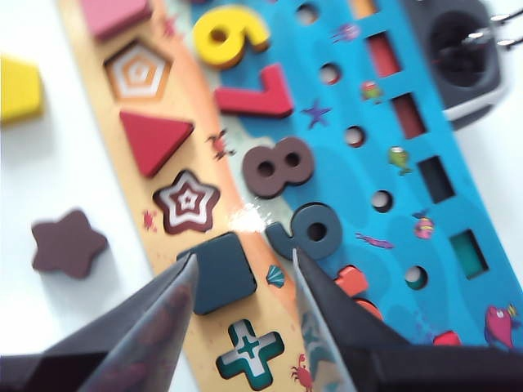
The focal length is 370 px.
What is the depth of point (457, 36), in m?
0.24
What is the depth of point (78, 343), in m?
0.08
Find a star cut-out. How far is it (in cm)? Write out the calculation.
Position in the image: (188, 202)
Edge pixels: (178, 174), (200, 231)
Span in the image = √((200 - 178)² + (231 - 174)²) = 61 px
Actual span ≈ 3.3 cm
Distance = focal length × actual span / span in the image = 370 × 3.3 / 61 = 20.0 cm
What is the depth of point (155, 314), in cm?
9.8
